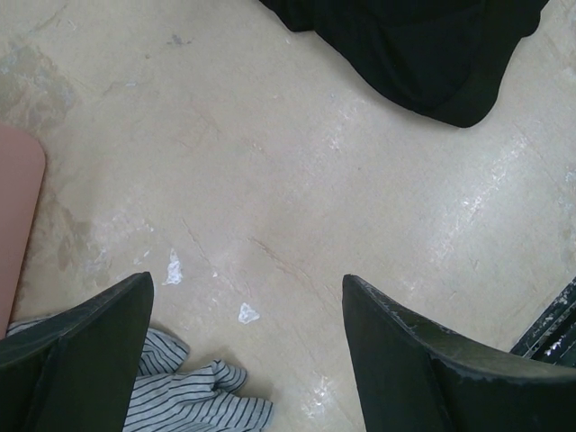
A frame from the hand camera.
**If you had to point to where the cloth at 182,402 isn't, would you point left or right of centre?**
Right

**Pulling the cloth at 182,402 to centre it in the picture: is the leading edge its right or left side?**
Right

